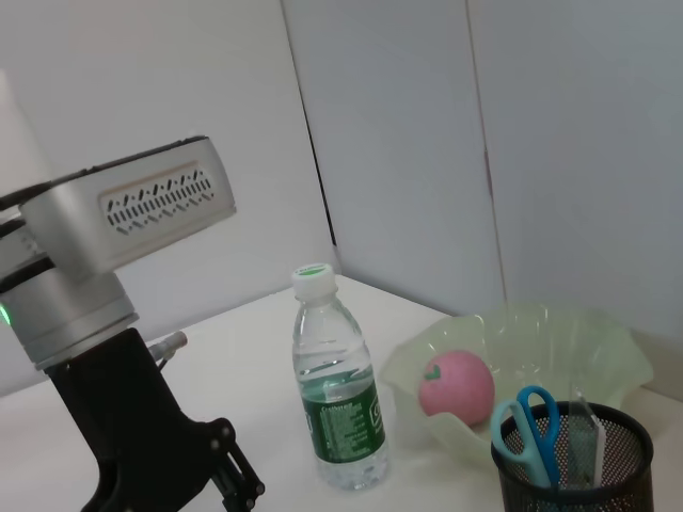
Q: am i right that the spot at pixel (354,244) is further from camera than the pale green fruit plate seen at (576,341)
Reply YES or NO.
A: YES
Q: Depth of the spot at pixel (568,302) from the viewer in millimeters? Digits only.
A: 614
Q: Could you estimate how far the spot at pixel (438,428) is from the camera in millimeters? Digits only.
A: 494
Q: Tell me which of the spot at pixel (608,47) and the spot at pixel (483,303) is more distant from the lens.
A: spot at pixel (483,303)
Q: Can you estimate how far the spot at pixel (354,244) is from the pale green fruit plate seen at (576,341) in millimeters? Digits only.
A: 435
Q: Which one's further back, the spot at pixel (407,97) or the spot at pixel (330,213)?
A: spot at pixel (330,213)
Q: what's the real distance the spot at pixel (483,303) to the spot at pixel (568,302)
Use millimeters. Digits only.
A: 130
